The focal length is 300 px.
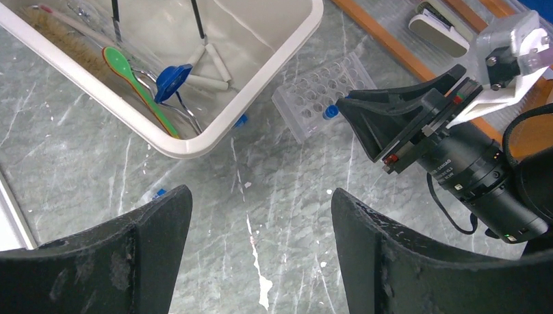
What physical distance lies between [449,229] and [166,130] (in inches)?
16.68

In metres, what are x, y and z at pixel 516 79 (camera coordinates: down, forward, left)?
(-0.051, 0.193, -0.157)

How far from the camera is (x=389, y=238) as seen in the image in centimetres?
8.3

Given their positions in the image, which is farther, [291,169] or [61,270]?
[291,169]

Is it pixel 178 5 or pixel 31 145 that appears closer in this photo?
pixel 31 145

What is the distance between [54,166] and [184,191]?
0.913 ft

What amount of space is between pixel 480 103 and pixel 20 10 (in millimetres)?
441

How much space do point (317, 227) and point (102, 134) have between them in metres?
0.289

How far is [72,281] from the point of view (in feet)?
0.198

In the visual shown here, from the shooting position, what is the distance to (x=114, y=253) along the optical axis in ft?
0.250

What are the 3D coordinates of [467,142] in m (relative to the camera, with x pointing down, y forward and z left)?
(-0.012, 0.248, -0.161)

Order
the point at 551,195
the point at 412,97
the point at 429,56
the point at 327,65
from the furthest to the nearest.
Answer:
the point at 429,56 > the point at 327,65 > the point at 412,97 > the point at 551,195

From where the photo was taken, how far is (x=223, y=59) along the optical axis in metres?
0.401

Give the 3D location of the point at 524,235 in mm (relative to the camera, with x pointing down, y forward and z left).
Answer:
(63, 239, -201)

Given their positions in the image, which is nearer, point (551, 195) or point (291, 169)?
point (551, 195)

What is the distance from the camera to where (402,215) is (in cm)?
42.7

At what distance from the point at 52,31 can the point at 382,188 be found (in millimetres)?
445

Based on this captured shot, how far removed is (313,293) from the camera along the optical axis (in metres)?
0.371

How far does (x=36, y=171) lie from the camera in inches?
12.54

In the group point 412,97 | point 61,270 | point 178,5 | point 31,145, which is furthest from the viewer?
point 178,5

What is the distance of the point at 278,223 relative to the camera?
0.378 meters

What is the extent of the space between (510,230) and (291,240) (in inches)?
8.84

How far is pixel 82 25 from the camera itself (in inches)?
12.54
